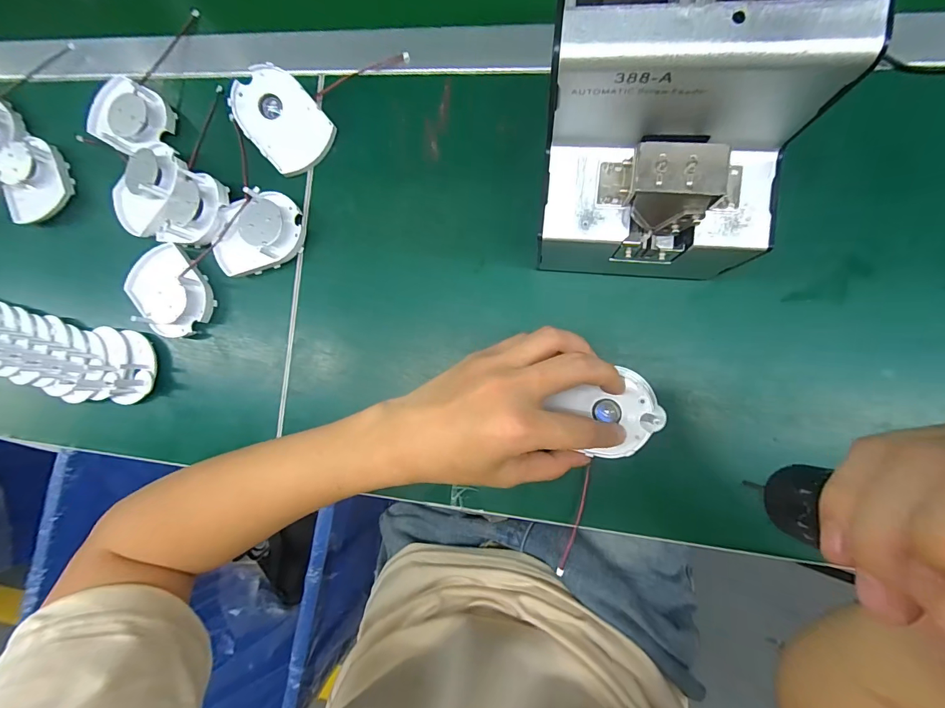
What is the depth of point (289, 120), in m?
0.319
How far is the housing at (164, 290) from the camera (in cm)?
33.9
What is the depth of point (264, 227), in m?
0.323
